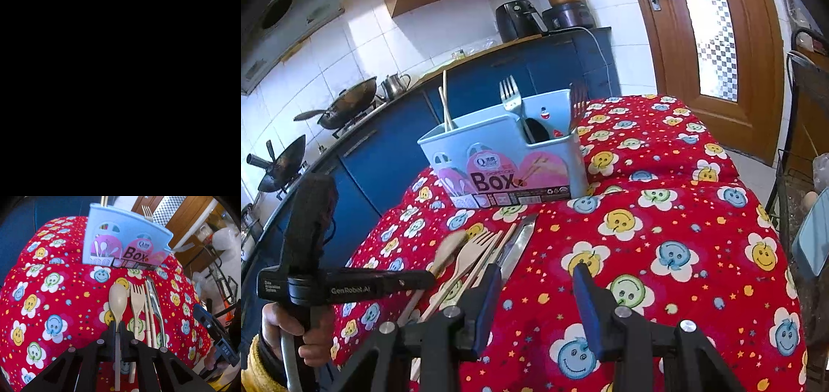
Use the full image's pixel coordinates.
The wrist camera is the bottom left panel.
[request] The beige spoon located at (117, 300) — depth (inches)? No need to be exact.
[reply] 5 inches.
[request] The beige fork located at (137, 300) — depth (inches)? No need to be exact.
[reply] 6 inches.
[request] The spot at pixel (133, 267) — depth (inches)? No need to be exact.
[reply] 8 inches.
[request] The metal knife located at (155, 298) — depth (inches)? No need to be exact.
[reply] 7 inches.
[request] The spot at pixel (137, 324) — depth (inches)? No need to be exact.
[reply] 5 inches.
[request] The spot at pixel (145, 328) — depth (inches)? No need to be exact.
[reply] 6 inches.
